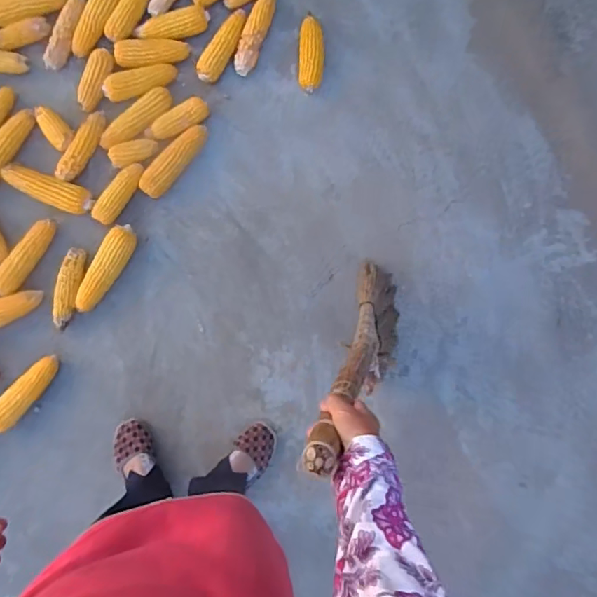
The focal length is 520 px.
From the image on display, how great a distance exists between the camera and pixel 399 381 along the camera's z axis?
1225 mm

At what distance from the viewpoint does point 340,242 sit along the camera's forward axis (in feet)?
3.985

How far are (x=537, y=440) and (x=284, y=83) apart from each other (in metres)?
1.033

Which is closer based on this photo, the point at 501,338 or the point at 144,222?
the point at 144,222

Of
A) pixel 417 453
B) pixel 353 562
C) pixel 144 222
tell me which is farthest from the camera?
pixel 417 453

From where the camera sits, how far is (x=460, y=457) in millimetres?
1283

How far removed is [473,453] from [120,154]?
1082mm

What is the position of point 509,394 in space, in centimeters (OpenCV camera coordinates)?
(49.0, 22.1, 127.5)

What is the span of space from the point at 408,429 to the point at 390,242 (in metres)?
0.437

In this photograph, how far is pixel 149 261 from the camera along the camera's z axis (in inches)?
45.72

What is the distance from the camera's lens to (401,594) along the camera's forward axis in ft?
1.277

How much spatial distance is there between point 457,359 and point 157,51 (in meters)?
1.019

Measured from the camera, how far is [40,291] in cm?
111.0

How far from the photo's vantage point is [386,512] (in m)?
0.473

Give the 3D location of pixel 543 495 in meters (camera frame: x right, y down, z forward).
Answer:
(0.566, 0.452, 1.295)

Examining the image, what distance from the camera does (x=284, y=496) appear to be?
1176mm

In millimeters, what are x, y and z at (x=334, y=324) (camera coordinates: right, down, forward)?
(81, 57, 1213)

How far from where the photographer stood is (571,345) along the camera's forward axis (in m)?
1.281

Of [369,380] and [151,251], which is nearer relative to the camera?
[369,380]

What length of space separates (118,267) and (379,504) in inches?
33.27

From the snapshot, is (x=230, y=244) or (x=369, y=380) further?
(x=230, y=244)

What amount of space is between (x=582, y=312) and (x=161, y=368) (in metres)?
0.993

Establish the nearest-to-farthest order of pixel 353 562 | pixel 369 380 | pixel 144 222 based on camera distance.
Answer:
pixel 353 562 → pixel 369 380 → pixel 144 222
